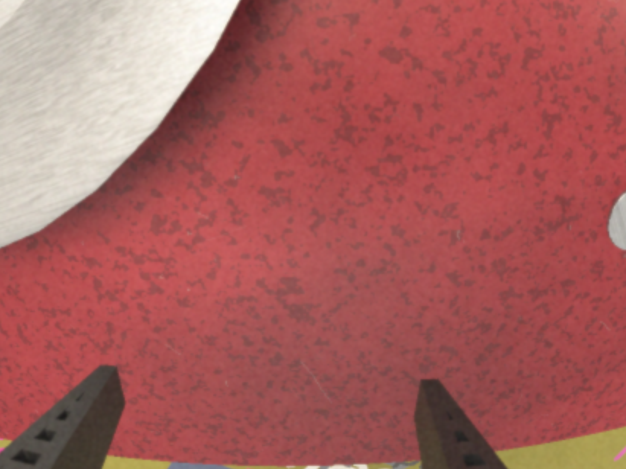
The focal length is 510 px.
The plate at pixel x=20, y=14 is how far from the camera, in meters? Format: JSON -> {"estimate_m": 0.117}
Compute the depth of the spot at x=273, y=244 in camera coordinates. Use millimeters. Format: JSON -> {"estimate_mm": 152}
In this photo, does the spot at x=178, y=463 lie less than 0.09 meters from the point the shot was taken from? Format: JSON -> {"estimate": false}
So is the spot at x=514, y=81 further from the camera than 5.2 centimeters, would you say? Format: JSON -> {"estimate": true}
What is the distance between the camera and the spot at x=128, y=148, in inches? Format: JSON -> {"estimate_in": 4.5}
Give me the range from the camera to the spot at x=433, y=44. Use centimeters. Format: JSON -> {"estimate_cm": 12.7}
